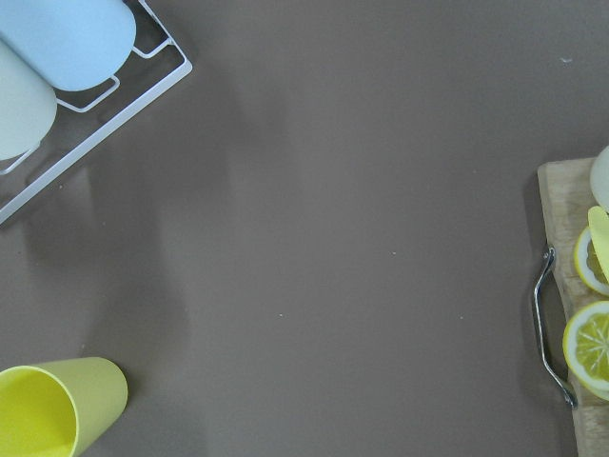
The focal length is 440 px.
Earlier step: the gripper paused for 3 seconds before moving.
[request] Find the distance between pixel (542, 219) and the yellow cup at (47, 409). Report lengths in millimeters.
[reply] Going straight from pixel (542, 219) to the yellow cup at (47, 409) covers 406 millimetres.
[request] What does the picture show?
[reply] A grey-brown surface seen from above, with a rack holding pale rounded items, a cup on its side, and a wooden board with cut lemon on it.
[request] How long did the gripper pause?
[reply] It paused for 3 seconds.
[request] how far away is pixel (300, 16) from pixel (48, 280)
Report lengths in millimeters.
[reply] A straight line from pixel (48, 280) to pixel (300, 16) would be 308 millimetres long.
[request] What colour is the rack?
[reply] The rack is white.
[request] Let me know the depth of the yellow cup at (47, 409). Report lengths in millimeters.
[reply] The scene depth at the yellow cup at (47, 409) is 341 millimetres.
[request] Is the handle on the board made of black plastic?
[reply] No, it's shiny silver metal.
